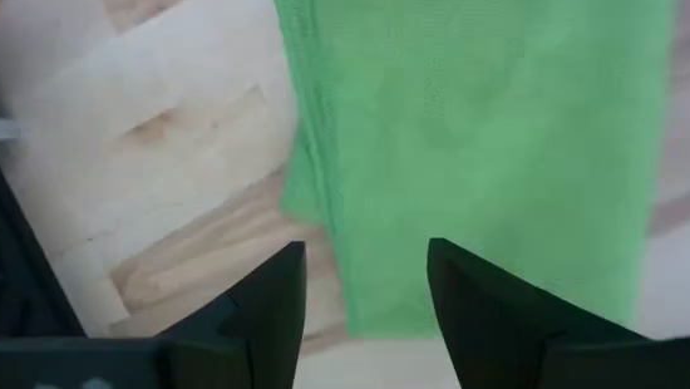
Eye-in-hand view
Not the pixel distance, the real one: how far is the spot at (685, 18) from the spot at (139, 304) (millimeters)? 293 mm.
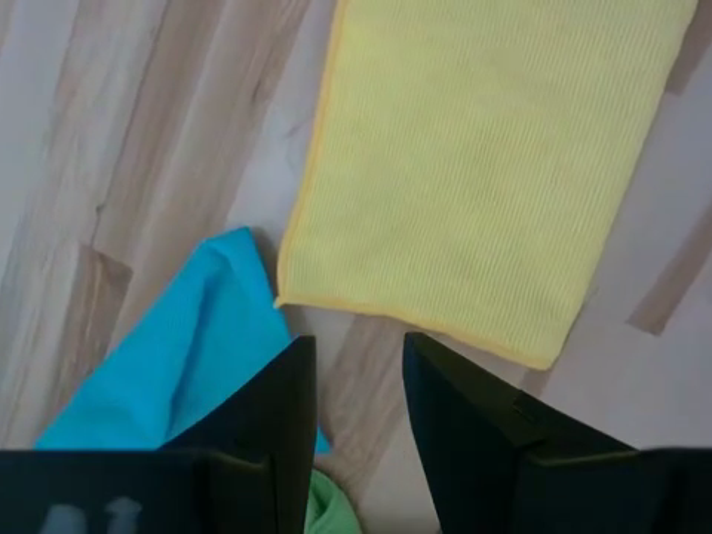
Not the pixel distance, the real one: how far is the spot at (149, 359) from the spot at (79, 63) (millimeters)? 177 mm.
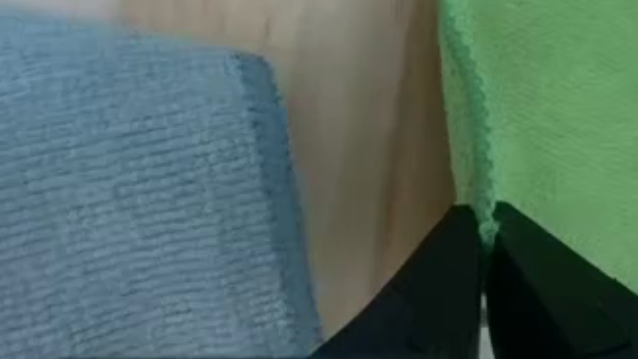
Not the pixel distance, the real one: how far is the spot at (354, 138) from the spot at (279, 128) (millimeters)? 21 mm.
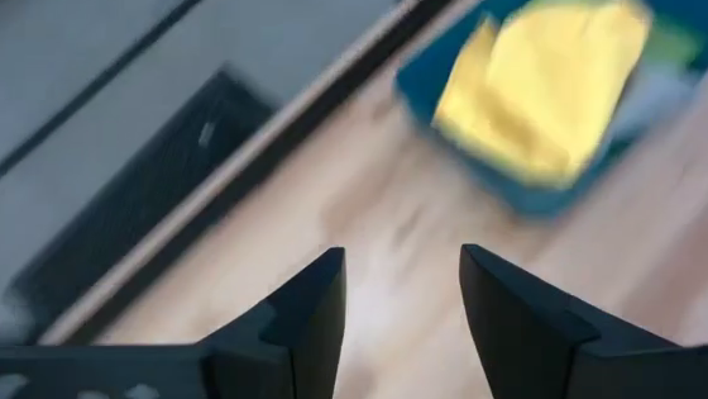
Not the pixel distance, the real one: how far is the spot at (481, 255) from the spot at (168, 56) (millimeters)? 1868 mm.
